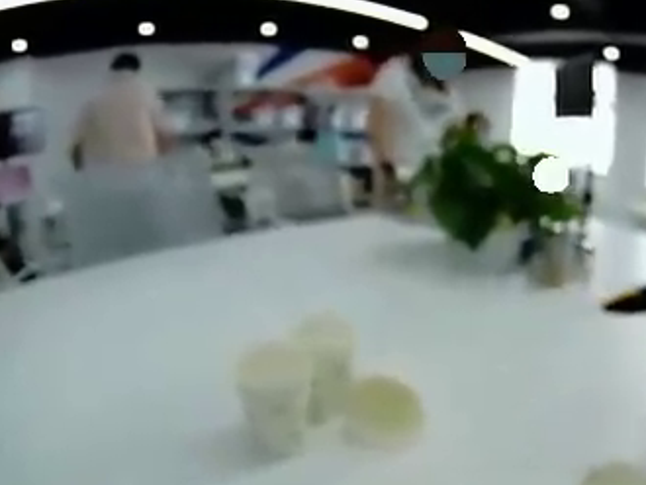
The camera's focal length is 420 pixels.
(1) depth of the surface at (x=51, y=114)
a. 1.91 m
b. 0.91 m
c. 0.44 m
d. 3.98 m
Solution: d
(2) In terms of depth, which comes first from the camera: the surface at (x=24, y=435) or the surface at (x=607, y=49)?
a. the surface at (x=607, y=49)
b. the surface at (x=24, y=435)
Solution: b
(3) From the camera, how far is the surface at (x=175, y=196)?
a. 1.14 m
b. 2.10 m
Solution: a
(4) Let me know the depth of the surface at (x=547, y=484).
a. 0.28 m
b. 0.16 m
Solution: a
(5) Need to know the nearer one: the surface at (x=130, y=88) or the surface at (x=34, y=96).
a. the surface at (x=34, y=96)
b. the surface at (x=130, y=88)
Solution: b
(6) If I drew a straight line from the surface at (x=607, y=49) to the surface at (x=547, y=484), how long would it be?
a. 5.69 m
b. 2.77 m
c. 1.34 m
d. 0.65 m
Solution: a
